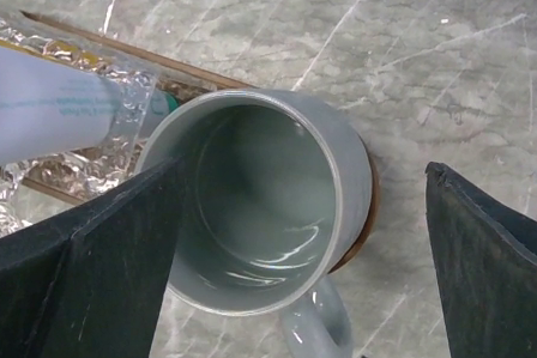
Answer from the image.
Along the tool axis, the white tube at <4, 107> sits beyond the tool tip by 2.7 centimeters.
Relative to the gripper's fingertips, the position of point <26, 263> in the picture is lower.
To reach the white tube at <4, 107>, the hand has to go left.
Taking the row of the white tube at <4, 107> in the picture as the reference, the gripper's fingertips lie below it.
